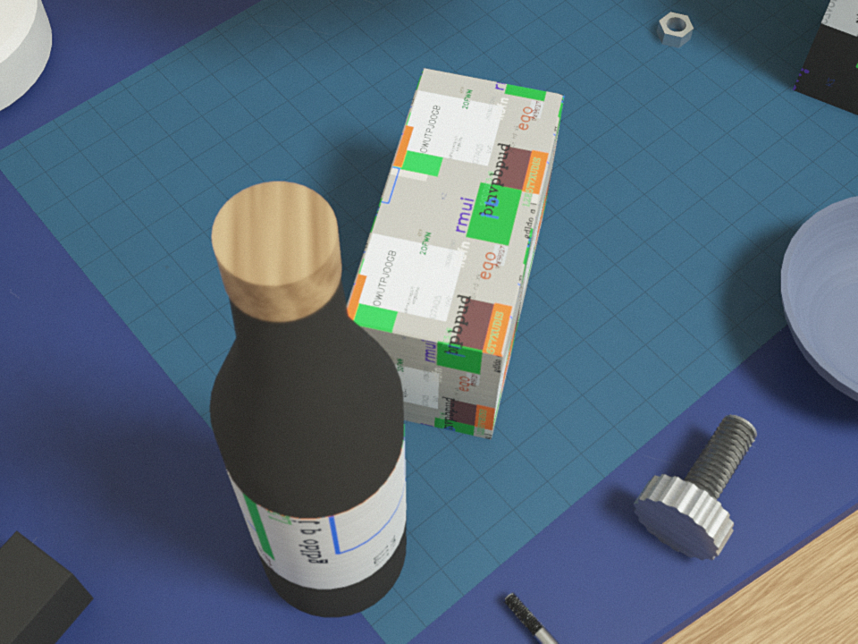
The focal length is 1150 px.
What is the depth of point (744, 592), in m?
1.410
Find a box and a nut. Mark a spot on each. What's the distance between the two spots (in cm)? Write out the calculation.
Box: at (458, 244), depth ≈ 45.6 cm
Nut: at (677, 24), depth ≈ 61.7 cm
Difference in the image plane ≈ 17.7 cm
Depth difference = 61.7 - 45.6 = 16.1 cm
Distance = sqrt(difference in the image plane^2 + depth difference^2) = sqrt(17.7^2 + 16.1^2) = 23.9 cm
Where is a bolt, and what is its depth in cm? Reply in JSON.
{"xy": [529, 620], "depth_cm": 45.5}
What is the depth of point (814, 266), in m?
0.527
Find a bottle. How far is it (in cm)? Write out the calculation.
Location: (307, 408)
Edges: (214, 432), (395, 366)
Size in the image = sqrt((395 - 214)^2 + (432 - 366)^2) = 193 px
Actual size ≈ 5.8 cm
Depth = focal length * actual size / size in the image = 1150 * 5.8 / 193 = 34.6 cm
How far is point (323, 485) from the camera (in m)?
0.340
